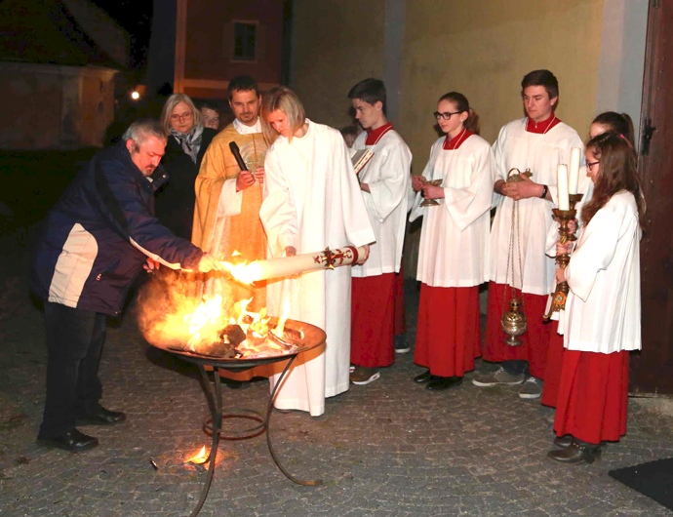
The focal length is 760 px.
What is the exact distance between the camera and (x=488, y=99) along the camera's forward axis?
8875mm

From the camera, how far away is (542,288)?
6.14 m

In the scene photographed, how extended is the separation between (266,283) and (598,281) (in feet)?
8.09

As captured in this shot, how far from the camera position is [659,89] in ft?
19.4

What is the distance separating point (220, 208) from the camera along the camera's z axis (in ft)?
20.4

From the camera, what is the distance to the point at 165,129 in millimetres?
6469

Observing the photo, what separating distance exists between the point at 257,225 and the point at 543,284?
2.38 m

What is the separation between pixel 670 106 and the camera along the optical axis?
19.4ft

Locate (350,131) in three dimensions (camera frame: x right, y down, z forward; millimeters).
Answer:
(148, -1334, 7949)

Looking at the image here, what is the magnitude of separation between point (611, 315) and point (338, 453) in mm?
1973

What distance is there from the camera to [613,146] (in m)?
4.66

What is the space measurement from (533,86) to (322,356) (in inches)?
106

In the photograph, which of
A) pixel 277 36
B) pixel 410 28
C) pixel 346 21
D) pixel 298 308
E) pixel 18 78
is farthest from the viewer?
pixel 18 78

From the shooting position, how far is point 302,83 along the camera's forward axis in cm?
1480

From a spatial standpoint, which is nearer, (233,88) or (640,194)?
(640,194)

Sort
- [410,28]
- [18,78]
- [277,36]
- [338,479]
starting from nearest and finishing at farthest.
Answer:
[338,479], [410,28], [277,36], [18,78]

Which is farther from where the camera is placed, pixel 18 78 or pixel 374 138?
pixel 18 78

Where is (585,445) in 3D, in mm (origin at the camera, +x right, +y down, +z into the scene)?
(1622, 1216, 4938)

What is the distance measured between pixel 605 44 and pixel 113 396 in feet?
17.0

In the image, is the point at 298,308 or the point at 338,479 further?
the point at 298,308

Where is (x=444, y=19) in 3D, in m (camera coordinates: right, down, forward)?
(1.38, -3.05, 9.71)

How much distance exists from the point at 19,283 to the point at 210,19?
1872 cm

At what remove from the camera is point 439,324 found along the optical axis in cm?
631
